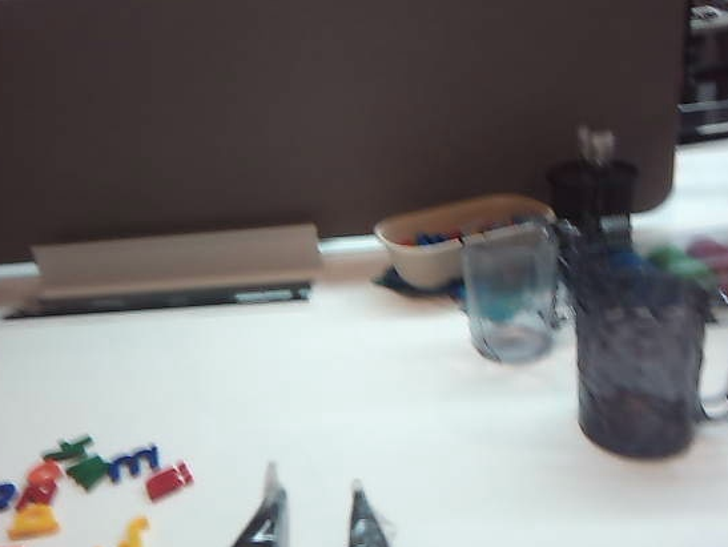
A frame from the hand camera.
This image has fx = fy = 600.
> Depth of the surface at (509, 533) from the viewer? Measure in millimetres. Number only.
345
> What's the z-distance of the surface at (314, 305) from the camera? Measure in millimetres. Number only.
651
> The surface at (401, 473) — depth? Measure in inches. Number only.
15.8
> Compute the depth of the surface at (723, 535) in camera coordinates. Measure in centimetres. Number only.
32.4
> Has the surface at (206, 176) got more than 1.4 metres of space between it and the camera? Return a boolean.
false
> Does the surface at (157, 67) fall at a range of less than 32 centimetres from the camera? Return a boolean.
false
